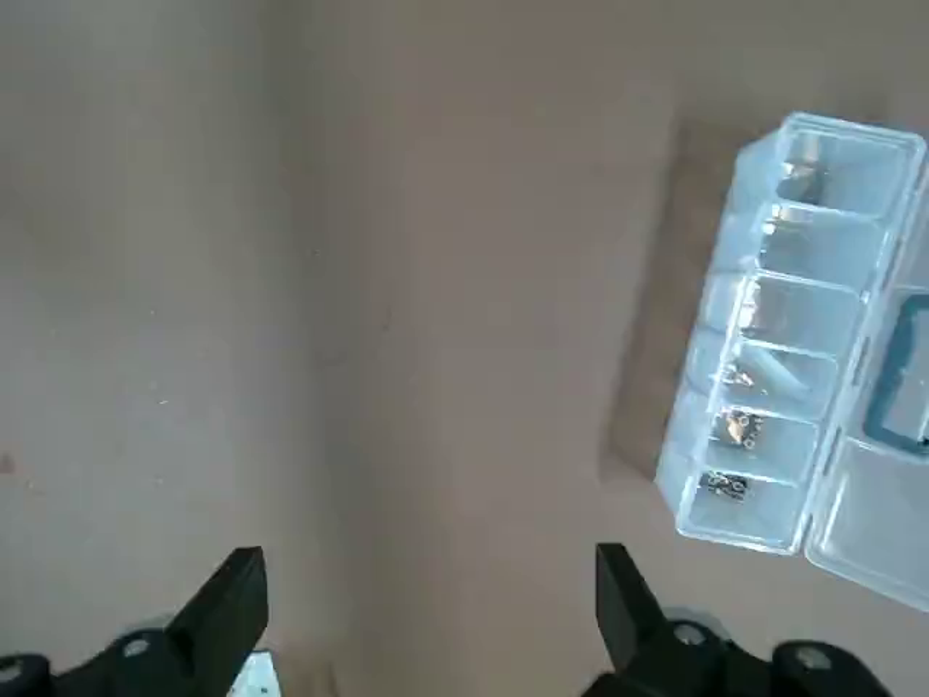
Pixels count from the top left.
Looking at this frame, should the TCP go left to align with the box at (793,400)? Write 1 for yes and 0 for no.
0
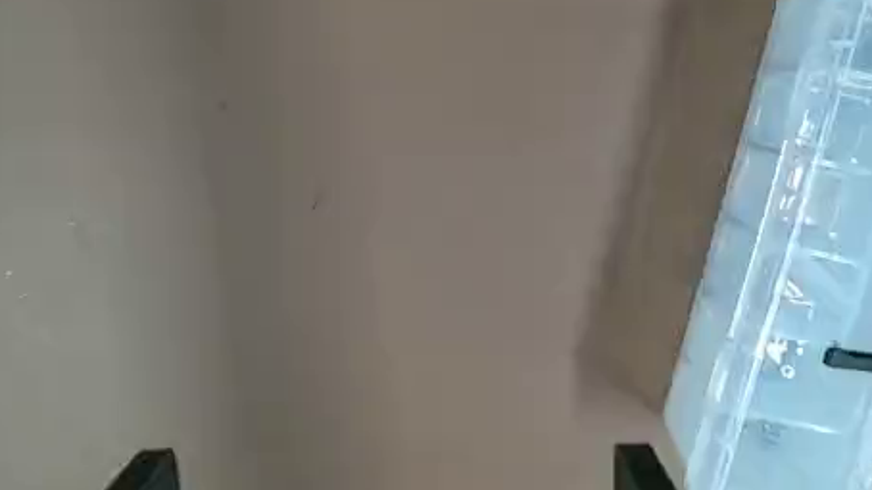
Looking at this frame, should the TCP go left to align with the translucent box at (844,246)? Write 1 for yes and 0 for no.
0
